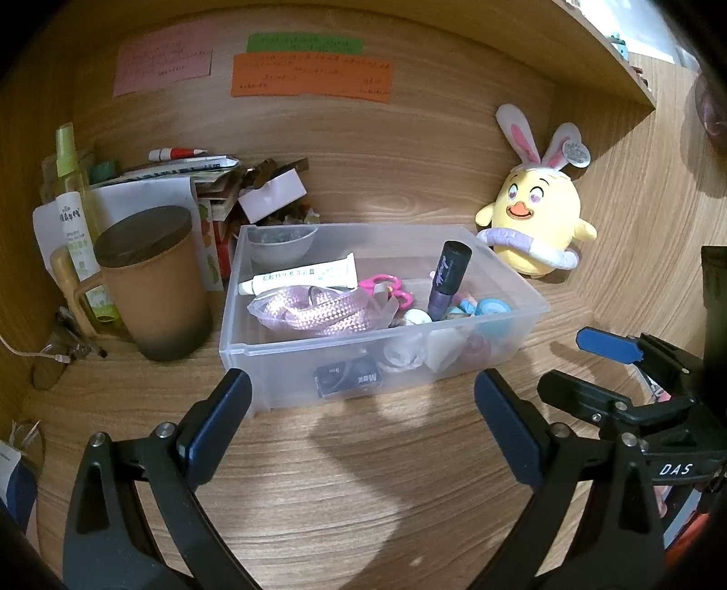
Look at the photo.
Q: If a spotlight sweeping sideways lit the black cap located at (455, 257) first and then the brown mug, which way was it moving, left or right?
A: Left
Q: With depth measured from the camera, does `depth(the brown mug) > depth(the black cap located at (455, 257))` hold?
A: No
Q: Looking from the camera, where would a wedge on the brown mug stop it from drifting sideways into the black cap located at (455, 257), right or left?
A: Right
